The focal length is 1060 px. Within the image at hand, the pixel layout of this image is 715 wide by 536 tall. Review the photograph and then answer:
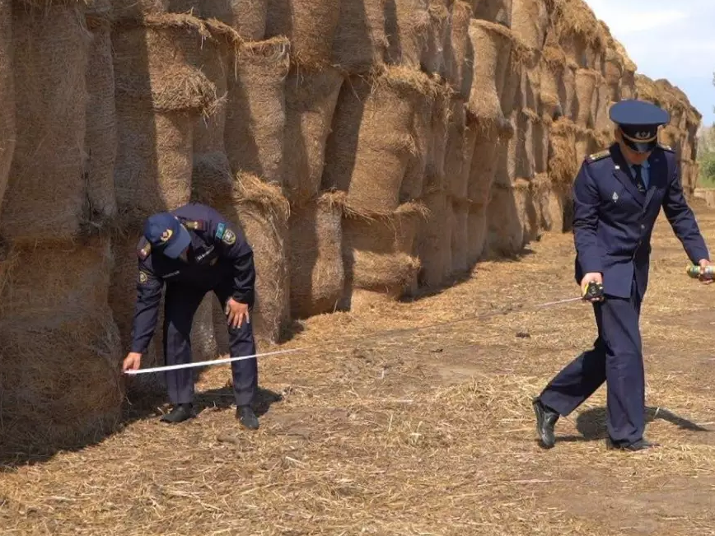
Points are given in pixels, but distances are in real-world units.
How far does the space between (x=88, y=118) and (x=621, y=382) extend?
134 inches

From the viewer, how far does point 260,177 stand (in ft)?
28.5

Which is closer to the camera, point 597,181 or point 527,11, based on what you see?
point 597,181

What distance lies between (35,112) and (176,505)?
7.17 feet

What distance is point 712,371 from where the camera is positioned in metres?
7.99

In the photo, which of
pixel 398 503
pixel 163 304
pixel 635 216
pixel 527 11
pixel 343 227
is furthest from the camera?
pixel 527 11

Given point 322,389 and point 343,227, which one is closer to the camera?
point 322,389

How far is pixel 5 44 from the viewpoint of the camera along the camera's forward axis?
5047 millimetres

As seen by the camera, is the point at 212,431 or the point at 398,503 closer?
the point at 398,503

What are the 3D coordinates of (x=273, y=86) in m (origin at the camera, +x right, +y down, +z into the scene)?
(-0.68, -1.48, 8.65)

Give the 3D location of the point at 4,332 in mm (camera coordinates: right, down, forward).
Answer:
(-1861, 339, 5668)

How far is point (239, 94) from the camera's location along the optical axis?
8458 millimetres

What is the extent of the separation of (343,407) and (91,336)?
1.69m

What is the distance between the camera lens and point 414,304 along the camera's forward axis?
456 inches

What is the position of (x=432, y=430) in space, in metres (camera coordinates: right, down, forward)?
(0.44, 0.96, 6.26)

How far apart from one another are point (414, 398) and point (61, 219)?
2648mm

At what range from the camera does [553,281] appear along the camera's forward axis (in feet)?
46.5

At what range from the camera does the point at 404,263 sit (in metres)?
11.2

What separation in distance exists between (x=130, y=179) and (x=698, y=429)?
3.90 meters

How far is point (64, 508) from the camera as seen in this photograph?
4860mm

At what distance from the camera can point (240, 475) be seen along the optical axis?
5359mm

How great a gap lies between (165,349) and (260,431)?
0.86 meters

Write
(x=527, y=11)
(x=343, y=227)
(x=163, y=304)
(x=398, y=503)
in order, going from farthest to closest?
1. (x=527, y=11)
2. (x=343, y=227)
3. (x=163, y=304)
4. (x=398, y=503)
